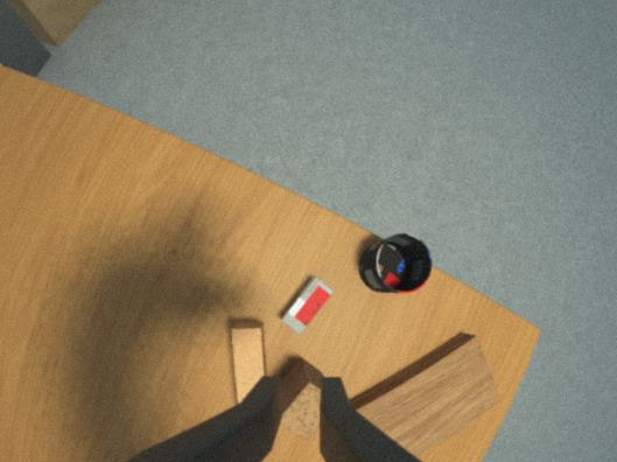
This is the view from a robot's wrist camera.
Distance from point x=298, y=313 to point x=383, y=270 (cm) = 12.3
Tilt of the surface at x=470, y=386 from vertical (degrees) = 90
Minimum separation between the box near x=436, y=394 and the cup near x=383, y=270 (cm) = 9.8
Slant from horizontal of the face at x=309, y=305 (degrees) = 0
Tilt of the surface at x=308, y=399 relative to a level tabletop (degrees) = 0
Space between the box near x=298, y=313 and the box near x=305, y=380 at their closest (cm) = 3.2
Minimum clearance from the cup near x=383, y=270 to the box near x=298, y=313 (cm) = 4.2
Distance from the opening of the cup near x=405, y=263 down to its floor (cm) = 7.5
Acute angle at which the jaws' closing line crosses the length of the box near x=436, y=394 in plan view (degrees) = 27
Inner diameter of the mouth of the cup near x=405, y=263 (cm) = 6.0
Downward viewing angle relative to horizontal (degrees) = 79
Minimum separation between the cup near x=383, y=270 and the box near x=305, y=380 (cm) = 11.8
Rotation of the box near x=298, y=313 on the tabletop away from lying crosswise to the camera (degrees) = 51
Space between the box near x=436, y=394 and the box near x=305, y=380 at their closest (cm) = 3.2
